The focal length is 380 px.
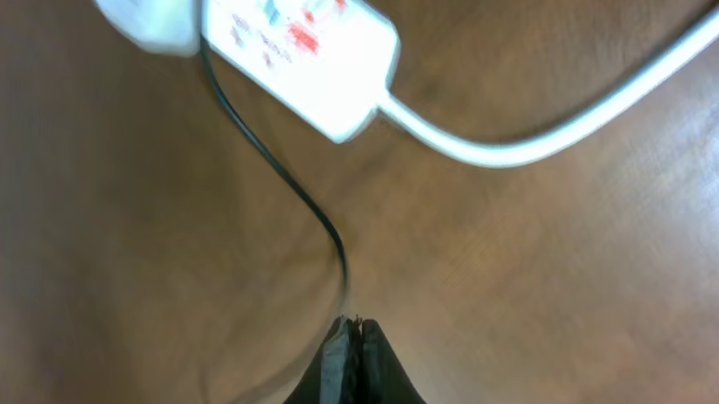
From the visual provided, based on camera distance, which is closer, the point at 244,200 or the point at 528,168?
the point at 528,168

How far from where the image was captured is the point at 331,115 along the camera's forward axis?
8.16 inches

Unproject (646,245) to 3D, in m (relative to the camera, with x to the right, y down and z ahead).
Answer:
(0.158, 0.024, 0.207)

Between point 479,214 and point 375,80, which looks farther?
point 479,214

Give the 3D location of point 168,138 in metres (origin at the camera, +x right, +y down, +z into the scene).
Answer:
(-0.136, -0.045, 0.269)

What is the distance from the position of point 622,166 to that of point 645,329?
0.097 meters

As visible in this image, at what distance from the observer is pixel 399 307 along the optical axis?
0.254 meters

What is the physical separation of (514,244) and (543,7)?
0.424 ft

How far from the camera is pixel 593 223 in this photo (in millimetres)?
211

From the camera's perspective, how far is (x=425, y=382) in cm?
26.2

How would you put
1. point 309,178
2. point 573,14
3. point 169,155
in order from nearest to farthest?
point 573,14 < point 309,178 < point 169,155

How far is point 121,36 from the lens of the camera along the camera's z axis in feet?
0.852

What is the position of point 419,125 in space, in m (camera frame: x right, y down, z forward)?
(0.034, -0.042, 0.211)

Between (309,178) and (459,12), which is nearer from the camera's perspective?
(459,12)

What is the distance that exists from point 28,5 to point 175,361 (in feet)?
0.961

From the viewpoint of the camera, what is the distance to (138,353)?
32.7 cm

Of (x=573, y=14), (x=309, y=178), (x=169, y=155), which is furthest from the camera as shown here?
(x=169, y=155)

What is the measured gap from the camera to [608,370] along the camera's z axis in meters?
0.229

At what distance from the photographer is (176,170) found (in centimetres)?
27.3

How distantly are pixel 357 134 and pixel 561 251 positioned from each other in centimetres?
13.8

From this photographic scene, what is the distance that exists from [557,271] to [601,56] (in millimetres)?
119

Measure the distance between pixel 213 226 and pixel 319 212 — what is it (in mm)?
84

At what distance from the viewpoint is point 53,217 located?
0.315m
